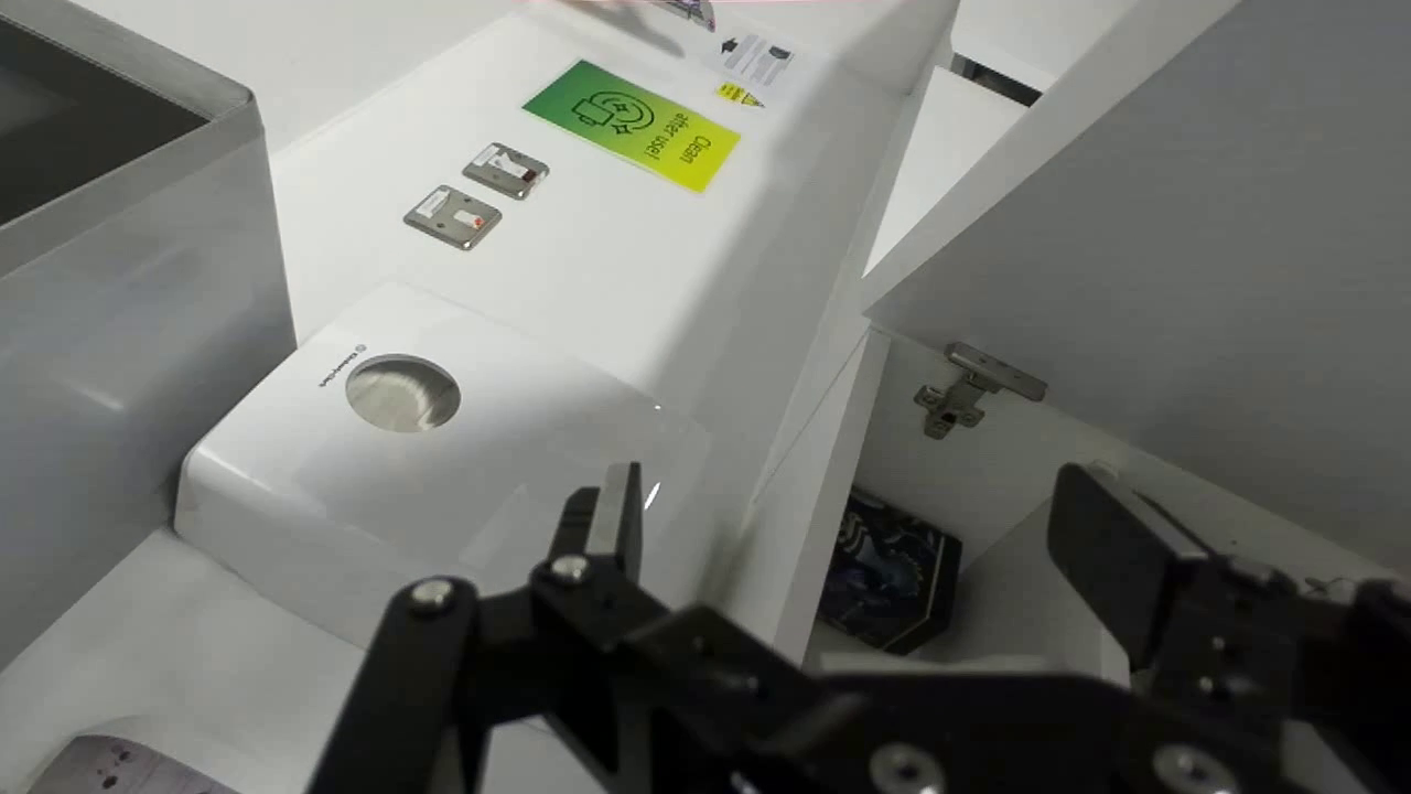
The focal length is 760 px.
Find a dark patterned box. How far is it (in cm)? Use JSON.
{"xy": [898, 573], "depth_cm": 63.9}
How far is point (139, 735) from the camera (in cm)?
49.6
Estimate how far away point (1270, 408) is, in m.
0.390
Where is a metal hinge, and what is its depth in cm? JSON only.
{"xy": [958, 398], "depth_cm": 55.9}
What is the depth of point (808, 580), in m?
0.411
